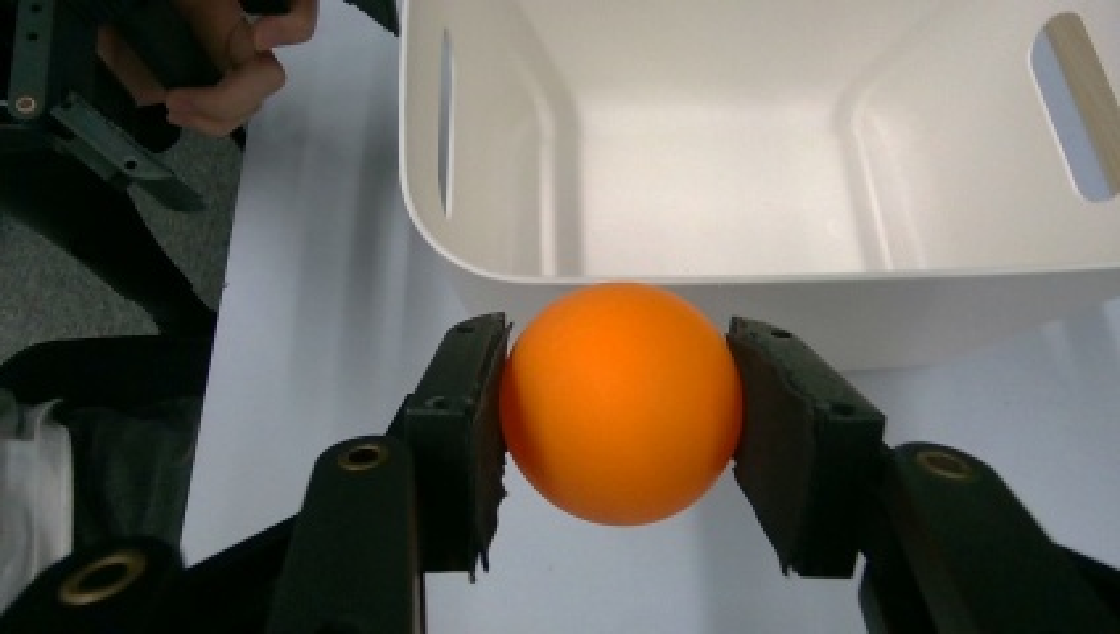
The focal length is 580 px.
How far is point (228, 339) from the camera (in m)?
0.296
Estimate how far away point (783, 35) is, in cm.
30.2
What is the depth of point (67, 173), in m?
0.343
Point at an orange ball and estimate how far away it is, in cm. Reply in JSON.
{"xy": [619, 400], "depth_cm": 6.8}
